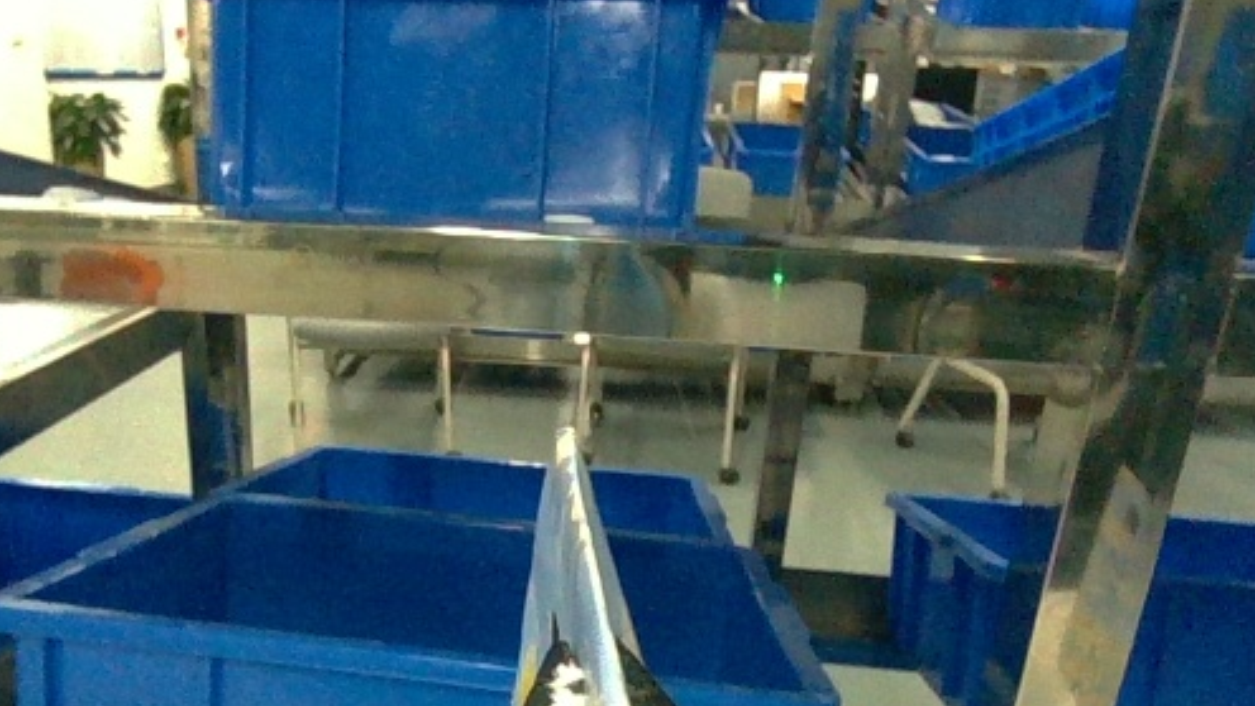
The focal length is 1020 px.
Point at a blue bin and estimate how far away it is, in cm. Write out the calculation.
Pixel: (431, 87)
Edge pixels: (213, 86), (704, 99)
Size in the image = √((704 − 213)² + (99 − 86)²) = 491 px
Physical size ≈ 32.7 cm
Depth = focal length × physical size / size in the image = 1020 × 32.7 / 491 = 67.9 cm
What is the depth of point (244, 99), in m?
0.689
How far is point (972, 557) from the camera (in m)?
0.895
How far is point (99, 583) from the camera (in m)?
0.682
